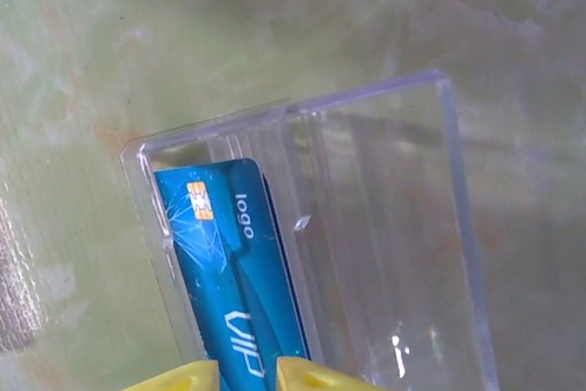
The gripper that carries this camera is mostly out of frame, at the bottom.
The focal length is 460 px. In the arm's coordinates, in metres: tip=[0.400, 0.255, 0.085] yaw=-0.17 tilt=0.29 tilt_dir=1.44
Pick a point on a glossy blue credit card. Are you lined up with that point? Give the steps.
Glossy blue credit card: at (234, 282)
Spot straight below the gripper: (248, 316)
Offset right in the picture: about -0.004 m
Offset up in the picture: about 0.010 m
Picture right, in the arm's axes = (cos(yaw), sin(yaw)) = (cos(-0.17), sin(-0.17)) = (0.986, -0.169)
Picture up, in the arm's axes = (-sin(yaw), cos(yaw)) = (0.169, 0.986)
Move = offset right * picture right + offset up * picture up = -0.004 * (0.986, -0.169) + 0.010 * (0.169, 0.986) = (-0.002, 0.011) m
New position = tip + move = (0.400, 0.255) + (-0.002, 0.011) = (0.398, 0.266) m
Distance to move = sqrt((-0.002)^2 + 0.011^2) = 0.011 m
Lined up (within 0.02 m)? 0.011 < 0.02, so yes
